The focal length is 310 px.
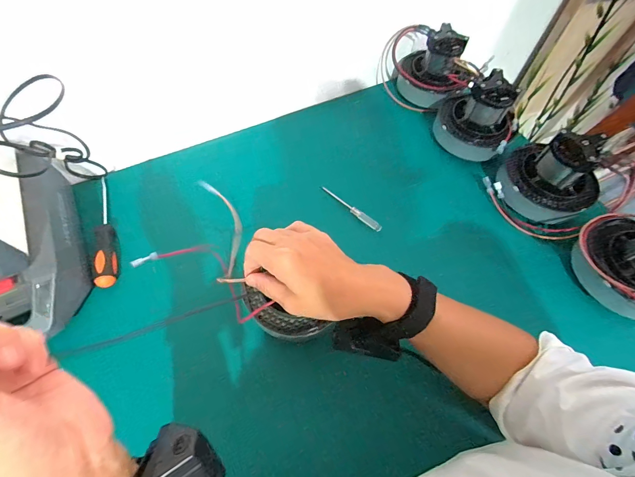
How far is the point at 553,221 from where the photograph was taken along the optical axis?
450mm

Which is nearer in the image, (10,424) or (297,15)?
(10,424)

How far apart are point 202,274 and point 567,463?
40.7 centimetres

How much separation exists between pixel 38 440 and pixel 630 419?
35.1cm

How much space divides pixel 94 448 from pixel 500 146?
0.580 metres

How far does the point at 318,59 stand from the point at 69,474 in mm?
996

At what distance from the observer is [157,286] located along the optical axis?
0.413 m

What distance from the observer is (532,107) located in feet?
3.013

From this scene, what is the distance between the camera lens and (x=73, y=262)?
1.229ft

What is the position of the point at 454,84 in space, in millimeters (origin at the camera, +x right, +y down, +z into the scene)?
(241, -270, 544)

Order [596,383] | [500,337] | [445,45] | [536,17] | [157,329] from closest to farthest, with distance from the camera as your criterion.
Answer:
[596,383]
[500,337]
[157,329]
[445,45]
[536,17]

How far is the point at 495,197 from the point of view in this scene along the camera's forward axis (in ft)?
1.566

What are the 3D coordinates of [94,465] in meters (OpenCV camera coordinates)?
(-0.123, 0.126, 0.171)

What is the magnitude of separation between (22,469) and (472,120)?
23.74 inches

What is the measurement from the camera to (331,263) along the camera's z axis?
0.265 meters

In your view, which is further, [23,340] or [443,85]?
[443,85]

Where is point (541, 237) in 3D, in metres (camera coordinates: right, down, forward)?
(0.335, -0.002, 0.462)

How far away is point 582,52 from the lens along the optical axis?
79.7cm

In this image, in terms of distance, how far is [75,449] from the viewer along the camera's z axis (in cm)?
16.4

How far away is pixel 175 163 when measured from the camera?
502mm

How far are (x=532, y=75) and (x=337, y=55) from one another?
0.538 metres

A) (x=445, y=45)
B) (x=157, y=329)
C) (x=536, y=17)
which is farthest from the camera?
(x=536, y=17)

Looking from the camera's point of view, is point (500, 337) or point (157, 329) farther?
point (157, 329)
